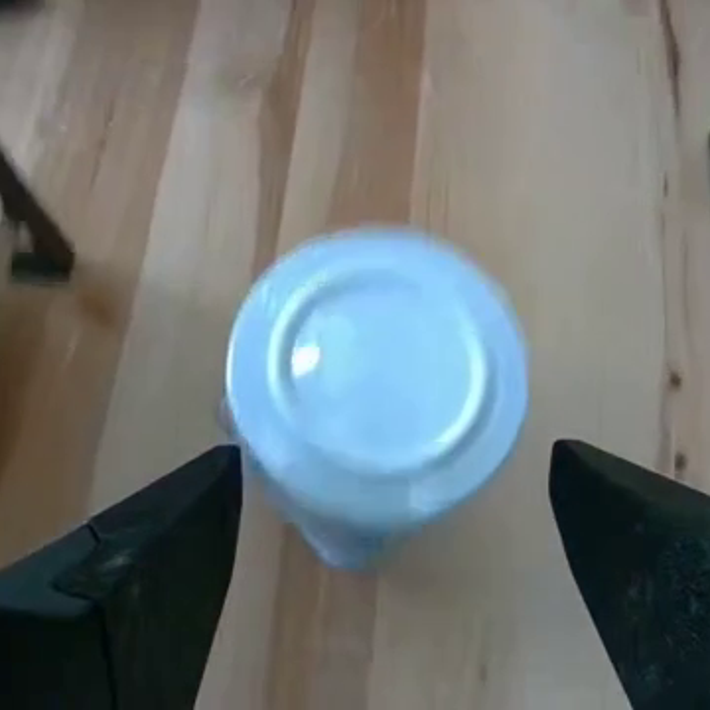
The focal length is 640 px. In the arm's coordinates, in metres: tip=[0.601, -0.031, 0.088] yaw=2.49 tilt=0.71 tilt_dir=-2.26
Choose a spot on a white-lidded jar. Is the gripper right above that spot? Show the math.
White-lidded jar: at (377, 381)
Where the gripper would land: (391, 471)
Gap right in the image ≈ -0.004 m
Gap up in the image ≈ 0.008 m
Image right, in the arm's axes = (cos(yaw), sin(yaw)) = (cos(2.49), sin(2.49)) = (-0.795, 0.606)
Image up, in the arm's axes = (-sin(yaw), cos(yaw)) = (-0.606, -0.795)
Move = gap right · image right + gap up · image up = -0.004 · (-0.795, 0.606) + 0.008 · (-0.606, -0.795) = (-0.002, -0.009) m
Target = tip + move = (0.601, -0.031) + (-0.002, -0.009) = (0.599, -0.040) m
Length of the move = √((-0.002)² + (-0.009)²) = 0.009 m
Lined up (within 0.02 m)? 0.009 < 0.02, so yes
